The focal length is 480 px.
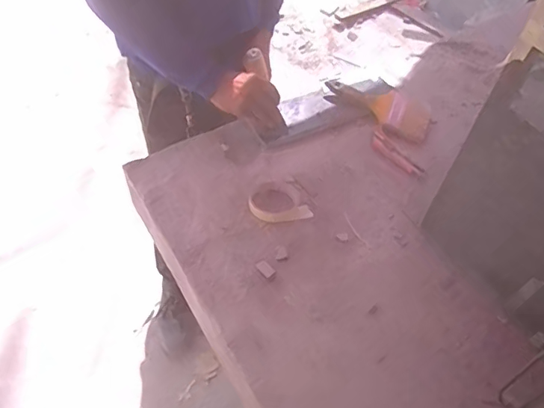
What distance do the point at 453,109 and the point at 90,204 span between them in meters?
1.402

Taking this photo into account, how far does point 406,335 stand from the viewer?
0.758 meters

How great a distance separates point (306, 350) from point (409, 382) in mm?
161

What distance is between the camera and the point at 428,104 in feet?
3.425

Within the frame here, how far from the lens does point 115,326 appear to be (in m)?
1.499

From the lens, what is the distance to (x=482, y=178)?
0.688m

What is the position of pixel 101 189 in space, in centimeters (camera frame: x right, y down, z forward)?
(-67.1, -5.7, 189.8)

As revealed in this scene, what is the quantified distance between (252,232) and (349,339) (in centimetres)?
24.8

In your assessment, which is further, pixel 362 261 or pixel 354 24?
pixel 354 24

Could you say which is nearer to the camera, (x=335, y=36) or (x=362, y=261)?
(x=362, y=261)

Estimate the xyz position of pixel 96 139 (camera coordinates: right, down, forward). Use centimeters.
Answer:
(-71.8, -26.4, 197.2)

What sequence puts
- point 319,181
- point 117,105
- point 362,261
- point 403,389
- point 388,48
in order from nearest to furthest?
point 403,389 < point 362,261 < point 319,181 < point 117,105 < point 388,48

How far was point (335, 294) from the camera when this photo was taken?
78.9cm

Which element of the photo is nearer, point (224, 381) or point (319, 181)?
point (319, 181)

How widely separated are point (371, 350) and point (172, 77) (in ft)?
2.191

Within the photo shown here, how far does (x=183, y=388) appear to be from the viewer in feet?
4.627

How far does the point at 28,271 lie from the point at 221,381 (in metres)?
0.693

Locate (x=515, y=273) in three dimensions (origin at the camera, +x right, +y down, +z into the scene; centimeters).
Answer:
(35.9, 10.3, 70.0)

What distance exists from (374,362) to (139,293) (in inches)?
38.46

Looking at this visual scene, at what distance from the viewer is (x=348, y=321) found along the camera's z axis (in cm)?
76.1

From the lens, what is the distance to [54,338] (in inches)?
58.36

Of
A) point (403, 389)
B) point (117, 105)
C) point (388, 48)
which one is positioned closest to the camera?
point (403, 389)

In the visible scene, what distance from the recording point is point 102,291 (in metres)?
1.507
